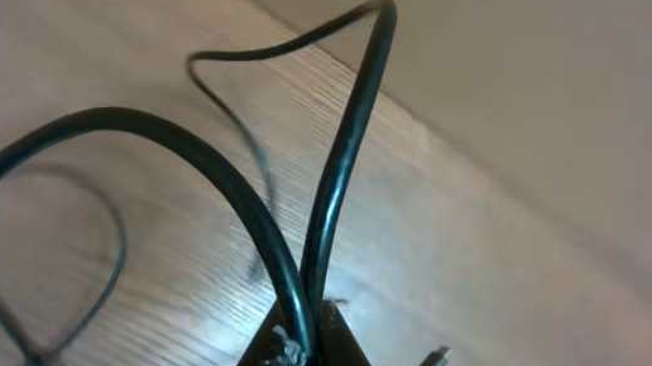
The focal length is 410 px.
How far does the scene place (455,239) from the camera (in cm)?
39.6

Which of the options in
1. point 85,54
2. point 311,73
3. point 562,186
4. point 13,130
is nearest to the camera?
point 13,130

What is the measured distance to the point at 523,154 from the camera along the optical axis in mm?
437

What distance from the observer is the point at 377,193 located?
38.1 cm

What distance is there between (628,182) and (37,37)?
0.607 m

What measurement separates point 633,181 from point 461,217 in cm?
23.2

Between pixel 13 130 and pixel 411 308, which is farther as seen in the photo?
pixel 411 308

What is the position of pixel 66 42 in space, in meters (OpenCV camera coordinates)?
(-0.213, -0.115, 0.324)

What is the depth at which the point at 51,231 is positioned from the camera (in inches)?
11.71

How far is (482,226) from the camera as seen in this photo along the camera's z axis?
1.338ft

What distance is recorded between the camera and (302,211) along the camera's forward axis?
1.172 feet

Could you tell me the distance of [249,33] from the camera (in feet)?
1.224

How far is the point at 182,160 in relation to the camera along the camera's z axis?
335mm

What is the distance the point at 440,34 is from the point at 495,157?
0.141 metres

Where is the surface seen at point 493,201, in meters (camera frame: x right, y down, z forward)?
(0.167, 0.018, 0.417)

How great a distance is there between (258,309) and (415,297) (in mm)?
141

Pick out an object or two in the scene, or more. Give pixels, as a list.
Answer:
- thin black cable (344,160)

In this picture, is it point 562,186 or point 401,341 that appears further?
point 562,186
